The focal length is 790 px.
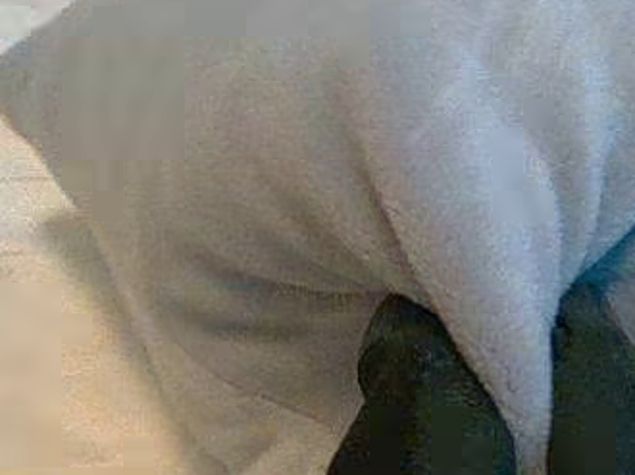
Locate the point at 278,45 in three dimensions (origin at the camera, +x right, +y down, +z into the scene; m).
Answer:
(-0.005, -0.027, 0.114)

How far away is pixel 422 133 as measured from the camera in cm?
8.2

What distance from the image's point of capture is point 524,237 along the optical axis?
0.247ft

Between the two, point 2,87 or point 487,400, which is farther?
point 2,87

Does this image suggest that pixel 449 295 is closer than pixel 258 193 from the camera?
Yes

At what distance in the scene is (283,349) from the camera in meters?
0.13

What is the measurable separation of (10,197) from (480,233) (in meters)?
0.35

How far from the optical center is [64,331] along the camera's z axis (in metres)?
0.32

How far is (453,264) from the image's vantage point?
0.07m

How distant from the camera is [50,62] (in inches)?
10.24

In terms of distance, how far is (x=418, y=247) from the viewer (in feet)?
0.25

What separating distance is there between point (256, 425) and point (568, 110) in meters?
0.09

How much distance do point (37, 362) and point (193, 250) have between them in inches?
7.58

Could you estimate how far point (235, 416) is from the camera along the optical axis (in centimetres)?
15.5

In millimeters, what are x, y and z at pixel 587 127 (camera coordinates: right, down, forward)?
(31, -13, 87)

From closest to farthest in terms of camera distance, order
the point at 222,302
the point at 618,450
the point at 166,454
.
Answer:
1. the point at 618,450
2. the point at 222,302
3. the point at 166,454

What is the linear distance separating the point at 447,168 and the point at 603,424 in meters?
0.03

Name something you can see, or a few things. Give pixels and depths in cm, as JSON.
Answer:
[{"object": "fabric", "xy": [508, 312], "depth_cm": 7.1}]
